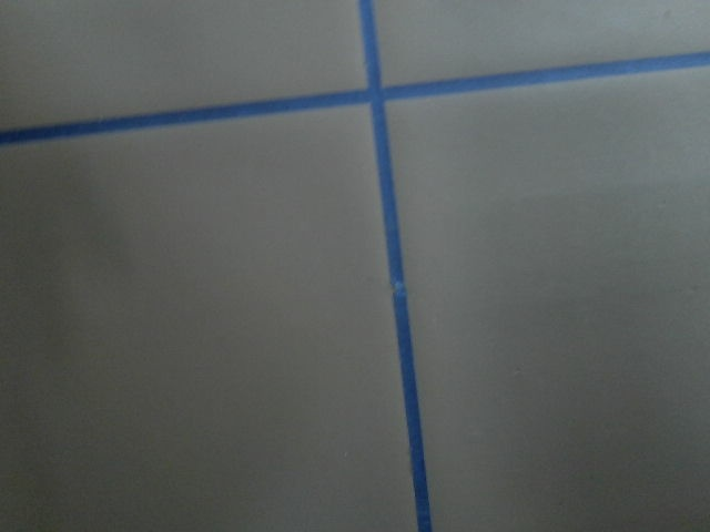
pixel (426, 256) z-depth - 14.0 inches
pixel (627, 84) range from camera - 13.8 inches
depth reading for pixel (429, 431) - 14.3 inches
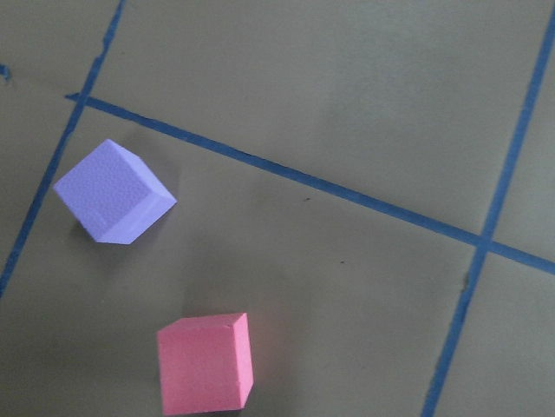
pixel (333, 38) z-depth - 15.1 inches
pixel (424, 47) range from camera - 14.8 inches
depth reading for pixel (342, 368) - 13.7 inches
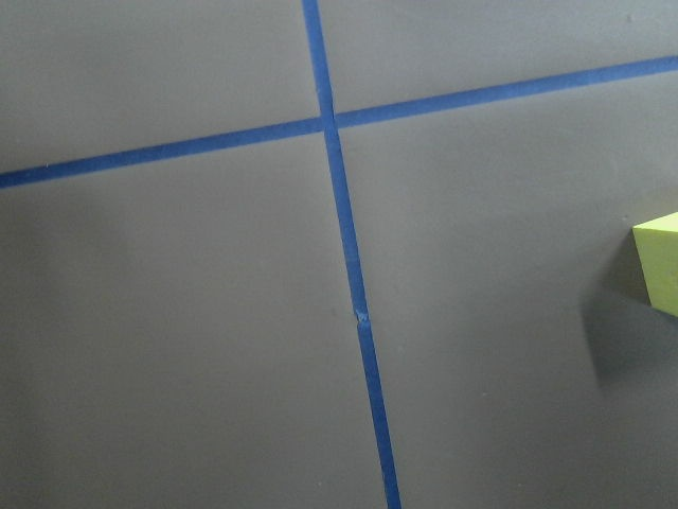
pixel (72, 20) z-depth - 12.4 inches
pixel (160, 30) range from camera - 12.4 inches
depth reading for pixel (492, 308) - 13.5 inches
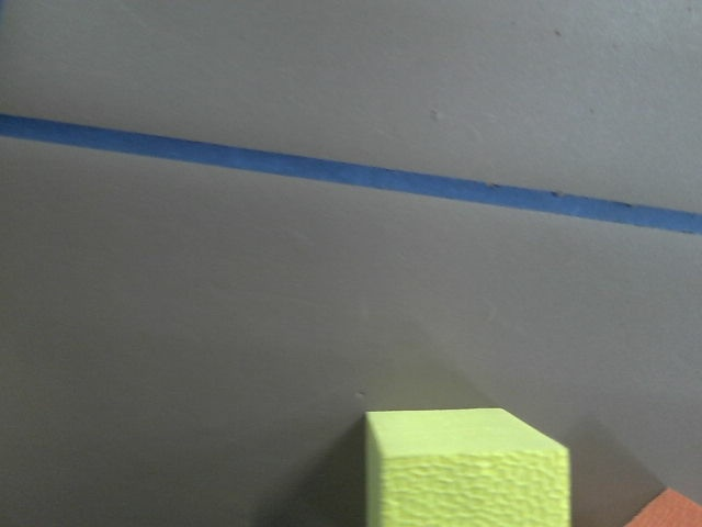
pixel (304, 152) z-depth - 9.0 inches
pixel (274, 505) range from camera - 8.5 inches
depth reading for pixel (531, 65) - 9.3 inches
